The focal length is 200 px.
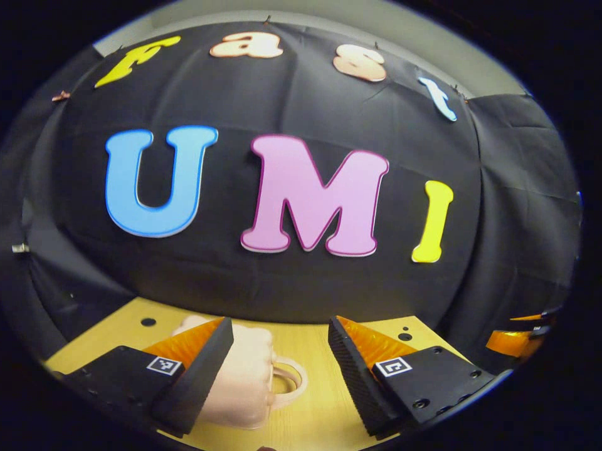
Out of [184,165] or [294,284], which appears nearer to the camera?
[184,165]

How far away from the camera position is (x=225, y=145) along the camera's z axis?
410mm

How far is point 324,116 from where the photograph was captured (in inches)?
17.42

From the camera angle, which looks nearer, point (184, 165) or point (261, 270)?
point (184, 165)

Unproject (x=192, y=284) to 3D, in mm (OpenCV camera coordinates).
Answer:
(-304, 190, 491)

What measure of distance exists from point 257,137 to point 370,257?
466 millimetres

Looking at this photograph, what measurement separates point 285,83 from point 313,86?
0.08 meters

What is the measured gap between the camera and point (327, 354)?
0.50 meters

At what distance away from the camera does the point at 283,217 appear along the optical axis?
47.2 cm

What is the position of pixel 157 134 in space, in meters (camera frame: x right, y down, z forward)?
(-0.354, -0.265, 0.362)

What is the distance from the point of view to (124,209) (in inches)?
14.86

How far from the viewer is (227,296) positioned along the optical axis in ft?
1.71

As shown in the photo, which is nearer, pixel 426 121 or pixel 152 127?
pixel 152 127

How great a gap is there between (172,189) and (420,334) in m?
0.99

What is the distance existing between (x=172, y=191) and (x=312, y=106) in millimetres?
416

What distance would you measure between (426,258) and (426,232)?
0.11m

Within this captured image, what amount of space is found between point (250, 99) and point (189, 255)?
0.47 m

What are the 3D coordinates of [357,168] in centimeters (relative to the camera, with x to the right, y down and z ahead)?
(14.3, -16.4, 48.3)

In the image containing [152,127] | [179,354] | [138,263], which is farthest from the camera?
[138,263]

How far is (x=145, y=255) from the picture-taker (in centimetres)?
43.5

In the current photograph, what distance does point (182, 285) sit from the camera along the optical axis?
0.49 meters

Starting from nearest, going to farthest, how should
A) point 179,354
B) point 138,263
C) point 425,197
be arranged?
point 179,354 → point 138,263 → point 425,197

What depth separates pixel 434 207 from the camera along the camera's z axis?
563 millimetres
